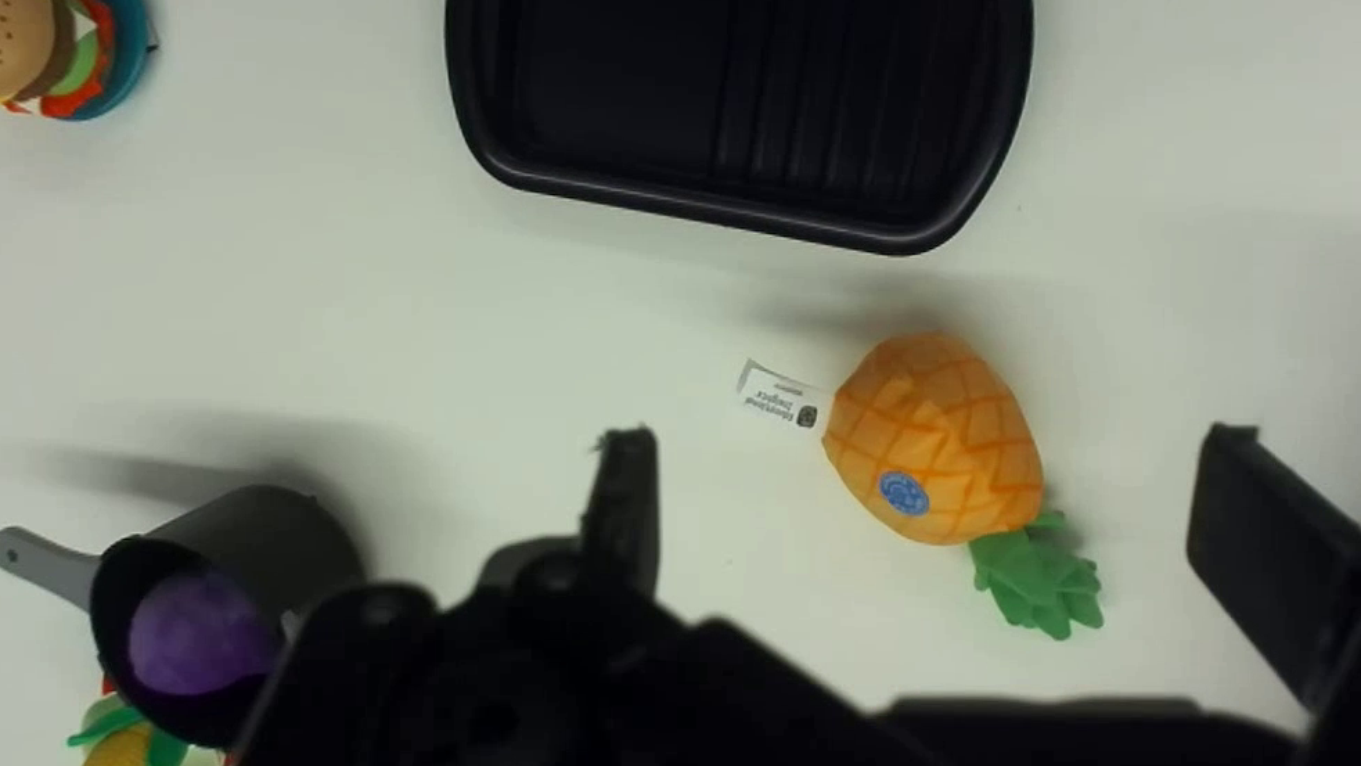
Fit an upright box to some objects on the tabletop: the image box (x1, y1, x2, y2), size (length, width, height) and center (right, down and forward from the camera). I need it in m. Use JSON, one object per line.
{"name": "orange pineapple toy", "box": [822, 332, 1102, 639], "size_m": [0.165, 0.072, 0.097], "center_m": [0.138, 0.046, 0.447]}

